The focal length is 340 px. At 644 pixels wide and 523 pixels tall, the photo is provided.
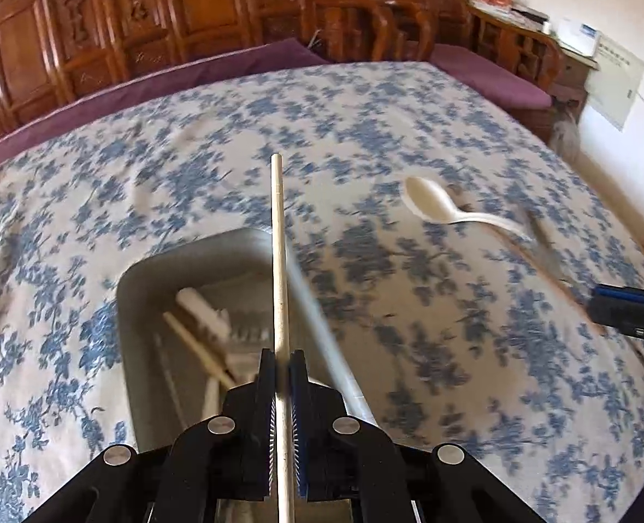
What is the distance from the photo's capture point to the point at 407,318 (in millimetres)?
257

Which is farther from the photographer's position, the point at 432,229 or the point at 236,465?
the point at 432,229

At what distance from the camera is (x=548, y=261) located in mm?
303

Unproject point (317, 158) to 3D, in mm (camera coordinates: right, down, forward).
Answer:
(-4, -121, 382)

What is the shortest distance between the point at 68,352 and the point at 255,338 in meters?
0.167

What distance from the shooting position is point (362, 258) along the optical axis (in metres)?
0.291

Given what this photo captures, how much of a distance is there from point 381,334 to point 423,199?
0.139 m

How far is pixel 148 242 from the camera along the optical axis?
29.3 centimetres

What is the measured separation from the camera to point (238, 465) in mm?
67

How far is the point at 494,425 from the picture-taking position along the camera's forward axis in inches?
7.96

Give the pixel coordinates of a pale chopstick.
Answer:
(281, 277)

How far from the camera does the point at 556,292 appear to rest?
10.97 inches

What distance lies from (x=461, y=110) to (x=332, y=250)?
40.4 cm

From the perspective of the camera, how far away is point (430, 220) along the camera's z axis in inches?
12.05

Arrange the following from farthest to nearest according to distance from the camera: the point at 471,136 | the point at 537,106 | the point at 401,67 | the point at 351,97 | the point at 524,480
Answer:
1. the point at 537,106
2. the point at 401,67
3. the point at 351,97
4. the point at 471,136
5. the point at 524,480

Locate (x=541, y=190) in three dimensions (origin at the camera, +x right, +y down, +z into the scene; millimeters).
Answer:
(303, -99, 381)

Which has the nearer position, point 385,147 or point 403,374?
point 403,374

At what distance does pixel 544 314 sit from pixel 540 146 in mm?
359
